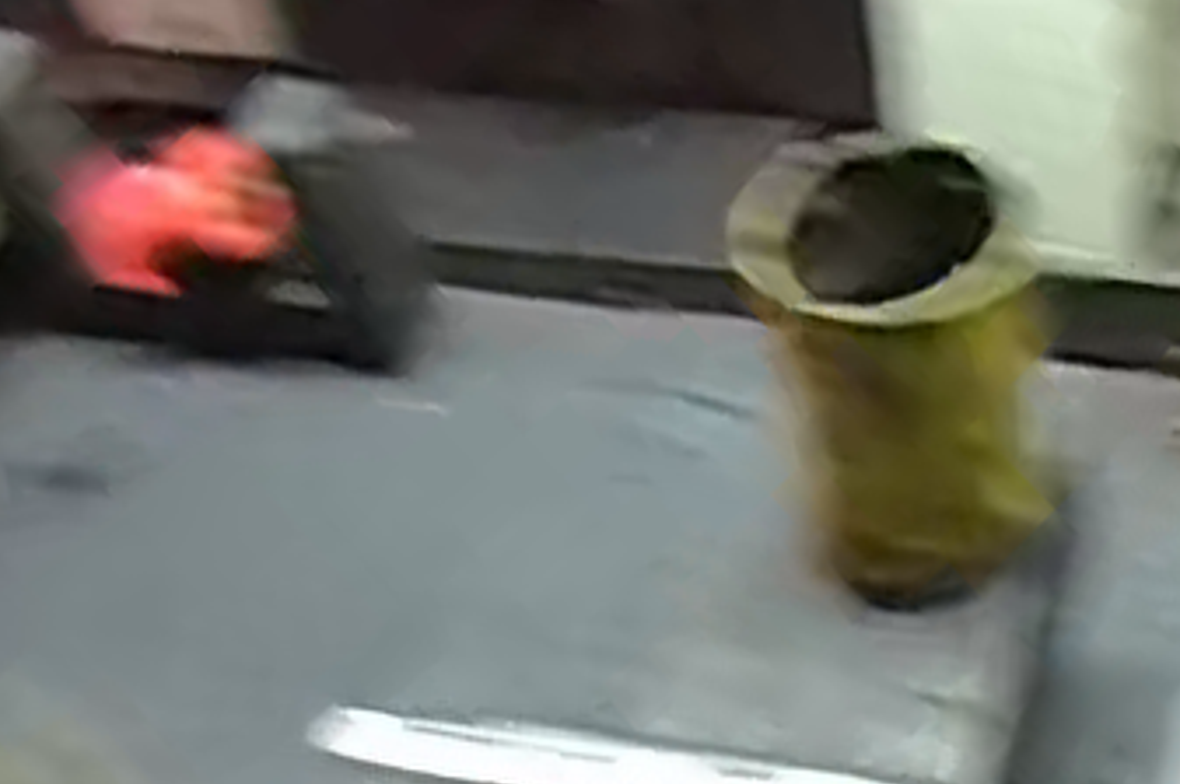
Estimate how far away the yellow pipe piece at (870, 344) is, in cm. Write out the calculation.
Opposite edges: (846, 133), (977, 589)
True size ≈ 13.2 cm
Size in pixels = √((977 − 846)² + (589 − 133)²) = 474 px
Focal length ≈ 2260 px
Depth = focal length × true size / size in pixels = 2260 × 13.2 / 474 = 62.9 cm
